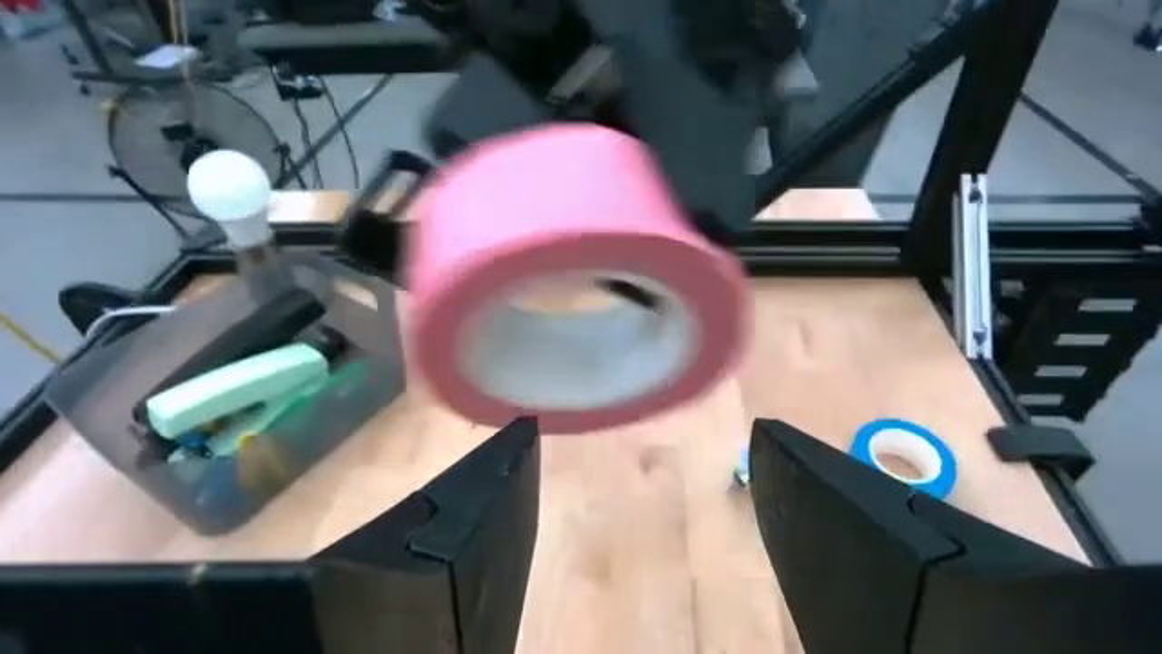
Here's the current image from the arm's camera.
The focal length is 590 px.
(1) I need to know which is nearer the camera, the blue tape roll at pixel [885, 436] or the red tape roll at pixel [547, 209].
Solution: the red tape roll
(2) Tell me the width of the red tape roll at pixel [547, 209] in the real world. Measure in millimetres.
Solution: approx. 51 mm
